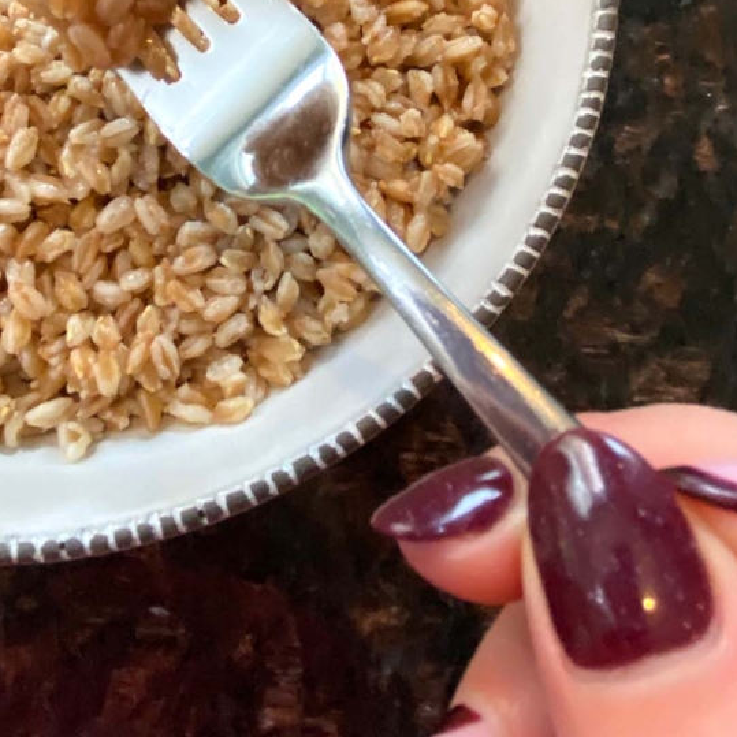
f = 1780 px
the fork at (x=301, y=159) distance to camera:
22.2 centimeters
